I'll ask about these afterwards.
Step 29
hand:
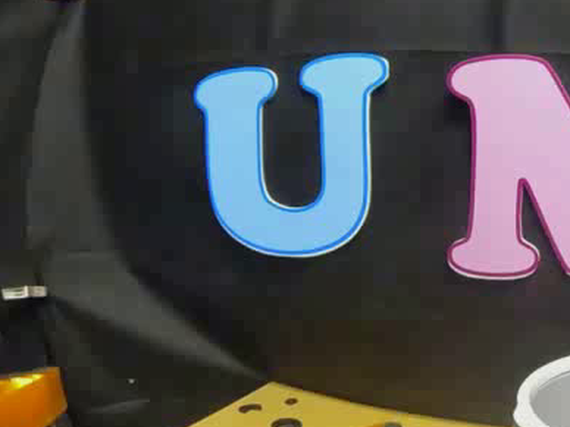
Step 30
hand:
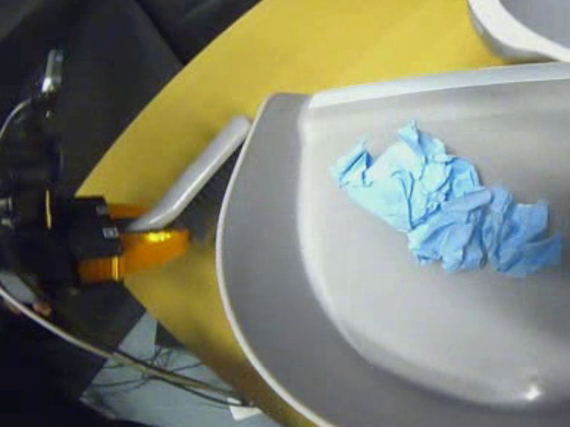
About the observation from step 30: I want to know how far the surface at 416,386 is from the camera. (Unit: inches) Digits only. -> 5.7
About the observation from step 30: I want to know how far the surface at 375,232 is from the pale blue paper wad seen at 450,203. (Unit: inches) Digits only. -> 1.3
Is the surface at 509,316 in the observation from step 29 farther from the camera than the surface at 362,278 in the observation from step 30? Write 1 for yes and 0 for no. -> 1
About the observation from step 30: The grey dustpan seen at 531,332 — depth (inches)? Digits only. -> 5.3
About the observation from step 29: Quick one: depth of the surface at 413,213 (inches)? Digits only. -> 24.9
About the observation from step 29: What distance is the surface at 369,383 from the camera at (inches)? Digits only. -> 29.5
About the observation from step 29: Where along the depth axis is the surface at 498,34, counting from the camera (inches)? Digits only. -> 20.5
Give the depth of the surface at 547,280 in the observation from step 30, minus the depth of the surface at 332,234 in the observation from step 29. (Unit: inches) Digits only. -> -22.3
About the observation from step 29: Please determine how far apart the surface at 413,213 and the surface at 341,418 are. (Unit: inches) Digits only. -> 17.8
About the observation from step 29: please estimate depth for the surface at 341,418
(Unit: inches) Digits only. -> 30.7
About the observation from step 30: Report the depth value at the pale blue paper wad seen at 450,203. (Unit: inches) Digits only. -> 6.5
